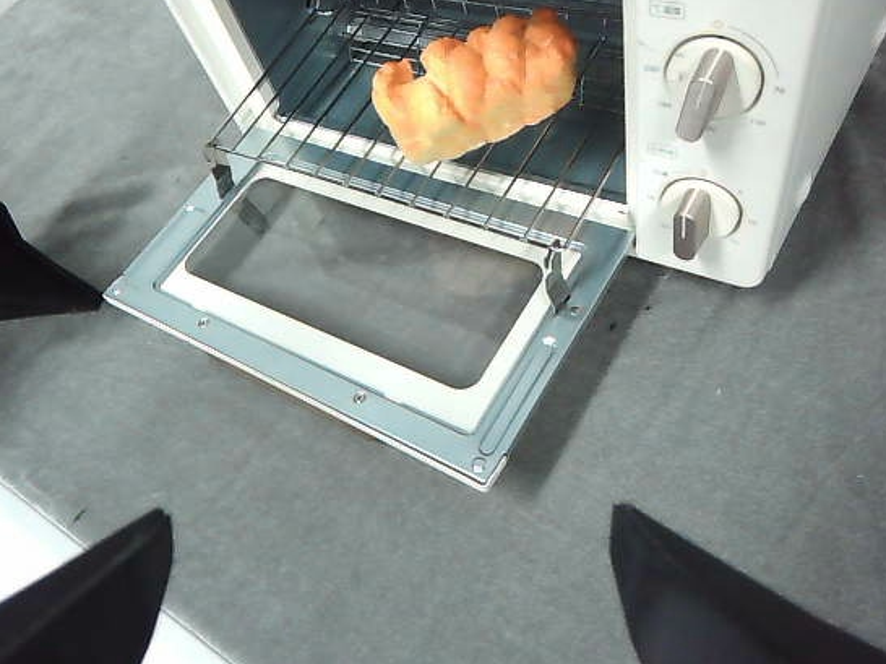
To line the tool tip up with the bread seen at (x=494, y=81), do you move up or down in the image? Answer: Up from the camera's view.
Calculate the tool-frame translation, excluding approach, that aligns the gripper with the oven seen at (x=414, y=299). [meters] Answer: It's 0.016 metres right and 0.062 metres down.
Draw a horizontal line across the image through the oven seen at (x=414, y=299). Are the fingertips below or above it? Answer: The fingertips appear below the oven seen at (x=414, y=299) in the image.
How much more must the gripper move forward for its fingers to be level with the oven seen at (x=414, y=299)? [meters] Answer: 0.340 metres along the approach axis.
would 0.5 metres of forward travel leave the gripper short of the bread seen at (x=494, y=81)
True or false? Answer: false
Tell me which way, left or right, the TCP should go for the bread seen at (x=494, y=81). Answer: That's right.
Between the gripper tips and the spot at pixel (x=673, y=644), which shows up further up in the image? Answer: The gripper tips are further up in the image.
